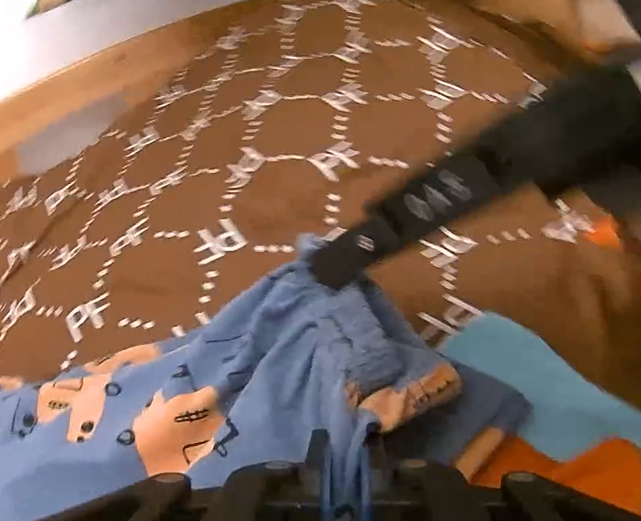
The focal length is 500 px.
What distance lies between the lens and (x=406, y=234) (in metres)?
0.117

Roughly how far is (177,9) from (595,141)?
1.828 feet

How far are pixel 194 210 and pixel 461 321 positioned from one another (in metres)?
0.177

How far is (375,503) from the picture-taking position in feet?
0.286

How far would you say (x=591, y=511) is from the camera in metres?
0.067

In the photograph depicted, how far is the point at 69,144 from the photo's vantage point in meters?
0.474

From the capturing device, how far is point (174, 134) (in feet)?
1.290

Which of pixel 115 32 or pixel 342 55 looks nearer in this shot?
pixel 342 55

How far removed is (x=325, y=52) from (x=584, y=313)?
282mm

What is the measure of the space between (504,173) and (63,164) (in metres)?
0.433

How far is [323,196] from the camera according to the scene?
295 millimetres

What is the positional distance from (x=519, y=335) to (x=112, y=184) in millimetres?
322

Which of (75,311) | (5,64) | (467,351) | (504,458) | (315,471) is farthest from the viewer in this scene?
(5,64)

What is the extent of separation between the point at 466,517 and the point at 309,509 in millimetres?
29

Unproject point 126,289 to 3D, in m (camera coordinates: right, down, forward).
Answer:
(-0.111, 0.015, 0.275)

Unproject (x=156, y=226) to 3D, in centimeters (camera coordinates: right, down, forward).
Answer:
(-10.2, -2.3, 30.4)

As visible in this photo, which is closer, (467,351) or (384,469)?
(384,469)

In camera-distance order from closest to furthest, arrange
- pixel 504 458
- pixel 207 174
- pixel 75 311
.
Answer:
pixel 504 458, pixel 75 311, pixel 207 174

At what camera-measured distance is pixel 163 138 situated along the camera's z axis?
0.398 meters

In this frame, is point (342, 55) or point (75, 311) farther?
point (342, 55)

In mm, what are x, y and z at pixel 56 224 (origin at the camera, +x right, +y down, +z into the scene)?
(-210, -34, 365)

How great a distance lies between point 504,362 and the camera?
177 mm

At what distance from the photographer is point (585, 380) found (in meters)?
0.154
